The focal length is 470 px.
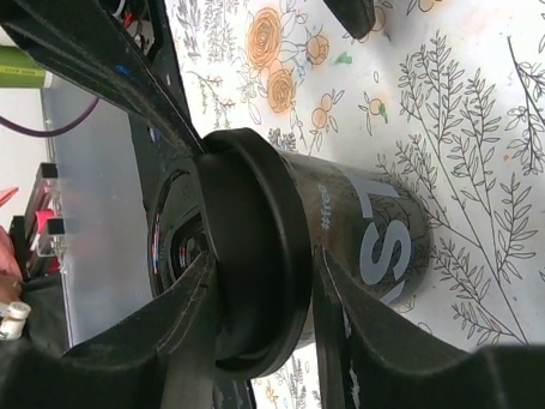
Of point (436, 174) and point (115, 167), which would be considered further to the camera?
point (115, 167)

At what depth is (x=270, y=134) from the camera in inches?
12.03

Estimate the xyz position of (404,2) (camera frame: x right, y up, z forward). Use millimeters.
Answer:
(61, 93, 216)

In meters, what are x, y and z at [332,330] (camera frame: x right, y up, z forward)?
(0.014, -0.029, 0.110)

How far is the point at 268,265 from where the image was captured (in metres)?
0.142

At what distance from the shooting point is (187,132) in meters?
0.161

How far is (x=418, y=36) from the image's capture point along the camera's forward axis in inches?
8.28

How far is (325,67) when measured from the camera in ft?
0.856

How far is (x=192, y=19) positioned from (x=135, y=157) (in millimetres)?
178

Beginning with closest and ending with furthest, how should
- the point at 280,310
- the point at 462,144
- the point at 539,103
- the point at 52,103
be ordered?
1. the point at 280,310
2. the point at 539,103
3. the point at 462,144
4. the point at 52,103

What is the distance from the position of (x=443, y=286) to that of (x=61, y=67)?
0.580 feet

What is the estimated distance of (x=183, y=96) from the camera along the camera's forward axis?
414mm

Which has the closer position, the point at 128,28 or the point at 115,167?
the point at 128,28

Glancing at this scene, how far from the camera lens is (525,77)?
6.80 inches

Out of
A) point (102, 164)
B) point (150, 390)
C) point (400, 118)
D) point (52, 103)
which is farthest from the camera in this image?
point (52, 103)

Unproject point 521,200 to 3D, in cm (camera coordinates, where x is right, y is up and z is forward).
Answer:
(9.4, 0.1, 17.5)

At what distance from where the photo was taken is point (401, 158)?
0.724 ft

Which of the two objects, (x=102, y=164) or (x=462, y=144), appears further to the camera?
(x=102, y=164)

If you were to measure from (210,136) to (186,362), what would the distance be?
0.092m

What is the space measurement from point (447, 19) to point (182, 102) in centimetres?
26.7

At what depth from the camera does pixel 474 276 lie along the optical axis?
7.55 inches

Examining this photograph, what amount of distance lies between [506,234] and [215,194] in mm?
115

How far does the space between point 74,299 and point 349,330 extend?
76.6 centimetres
